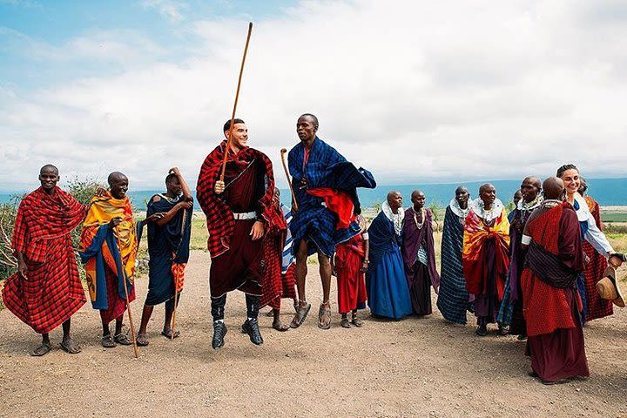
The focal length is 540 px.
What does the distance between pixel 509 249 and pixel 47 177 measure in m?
5.83

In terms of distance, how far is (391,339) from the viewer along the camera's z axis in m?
7.11

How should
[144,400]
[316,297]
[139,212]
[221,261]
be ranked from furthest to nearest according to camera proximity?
1. [139,212]
2. [316,297]
3. [221,261]
4. [144,400]

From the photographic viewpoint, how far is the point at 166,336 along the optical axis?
23.6 feet

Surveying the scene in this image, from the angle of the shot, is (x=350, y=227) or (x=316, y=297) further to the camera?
(x=316, y=297)

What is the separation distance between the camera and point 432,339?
713 cm

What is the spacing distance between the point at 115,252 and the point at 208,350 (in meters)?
1.63

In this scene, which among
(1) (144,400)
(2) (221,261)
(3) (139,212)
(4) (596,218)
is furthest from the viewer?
(3) (139,212)

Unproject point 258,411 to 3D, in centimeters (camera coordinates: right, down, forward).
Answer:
(-47, 173, 465)

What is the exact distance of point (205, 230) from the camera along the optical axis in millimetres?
38312

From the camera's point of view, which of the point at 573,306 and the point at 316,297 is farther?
the point at 316,297

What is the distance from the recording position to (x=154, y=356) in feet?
20.7

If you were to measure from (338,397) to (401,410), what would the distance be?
0.60 m

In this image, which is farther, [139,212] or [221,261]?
[139,212]

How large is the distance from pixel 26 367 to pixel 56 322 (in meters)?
0.60

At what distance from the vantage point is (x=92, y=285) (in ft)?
21.3

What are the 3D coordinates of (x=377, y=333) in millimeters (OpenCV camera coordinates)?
(876, 1699, 7438)

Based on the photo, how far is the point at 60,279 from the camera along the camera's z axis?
649cm

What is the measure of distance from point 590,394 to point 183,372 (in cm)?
401

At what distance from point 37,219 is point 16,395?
204 centimetres

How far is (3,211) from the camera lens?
13602 mm

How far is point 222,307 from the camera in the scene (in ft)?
20.2

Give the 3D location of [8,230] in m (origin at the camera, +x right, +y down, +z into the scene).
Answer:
(-7.66, 0.54, 13.62)
